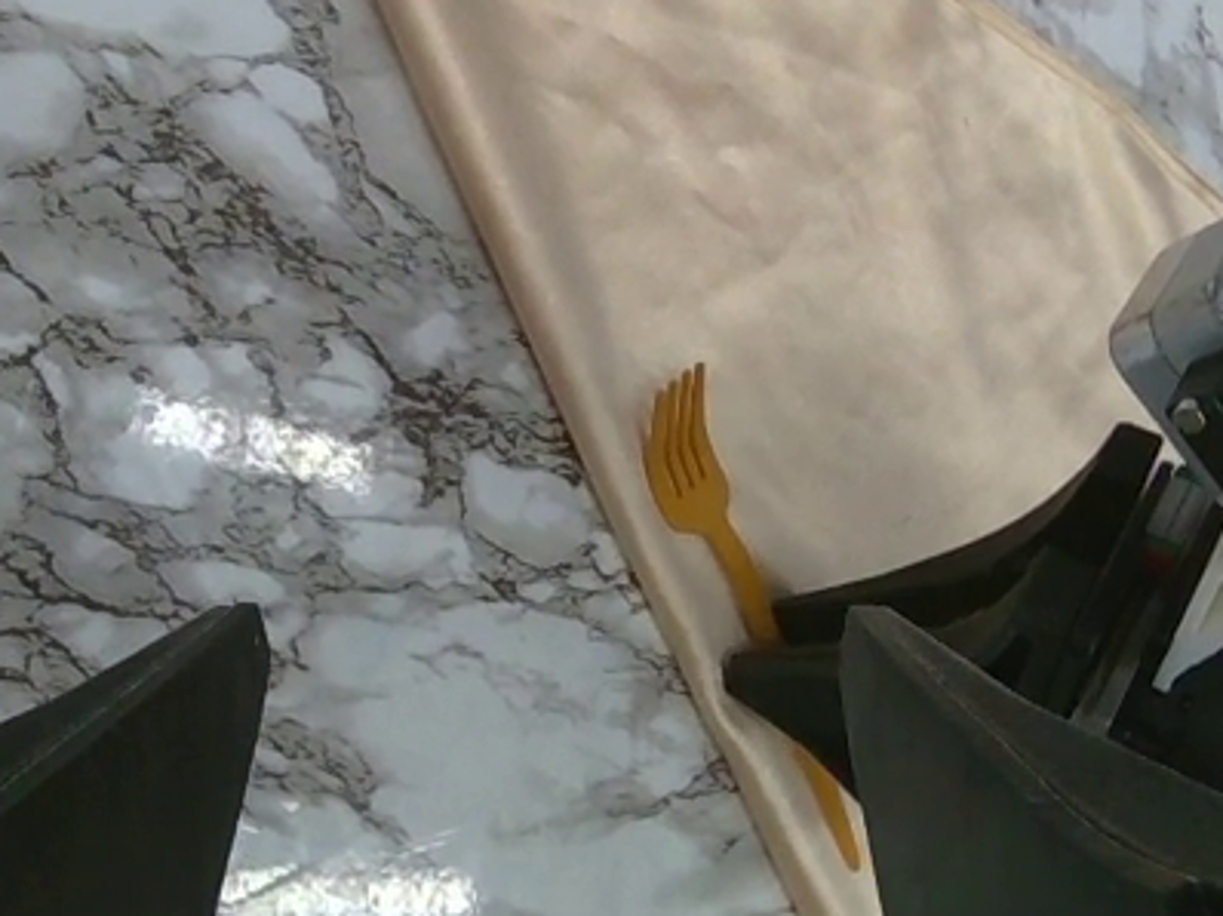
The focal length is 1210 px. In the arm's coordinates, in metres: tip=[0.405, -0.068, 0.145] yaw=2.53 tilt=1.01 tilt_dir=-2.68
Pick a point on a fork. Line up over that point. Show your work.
Fork: pixel (686, 471)
Where the gripper would land: (200, 556)
Offset right in the image ~ 0.128 m
Offset up in the image ~ 0.016 m
Image right, in the arm's axes = (cos(yaw), sin(yaw)) = (cos(2.53), sin(2.53)) = (-0.819, 0.574)
Image up, in the arm's axes = (-sin(yaw), cos(yaw)) = (-0.574, -0.819)
Move = offset right * image right + offset up * image up = 0.128 * (-0.819, 0.574) + 0.016 * (-0.574, -0.819) = (-0.114, 0.060) m
New position = tip + move = (0.405, -0.068) + (-0.114, 0.060) = (0.291, -0.008) m
Length of the move = sqrt((-0.114)**2 + 0.060**2) = 0.129 m
Lined up already (within 0.02 m)? 0.129 >= 0.02, so no
